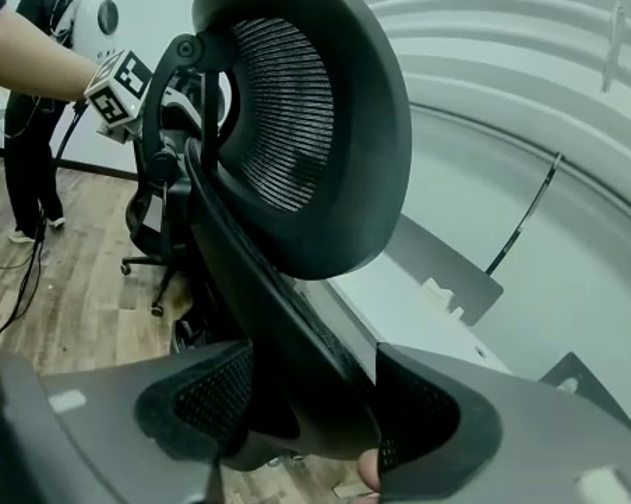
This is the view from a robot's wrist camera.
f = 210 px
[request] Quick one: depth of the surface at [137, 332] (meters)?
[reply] Roughly 0.838 m.
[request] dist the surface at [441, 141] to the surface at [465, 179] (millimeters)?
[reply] Roughly 325 mm.
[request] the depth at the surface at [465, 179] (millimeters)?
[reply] Roughly 1088 mm.
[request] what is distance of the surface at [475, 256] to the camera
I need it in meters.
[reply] Roughly 1.041 m.
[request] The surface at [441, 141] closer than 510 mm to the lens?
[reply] No.
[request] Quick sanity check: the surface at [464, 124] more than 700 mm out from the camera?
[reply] Yes.
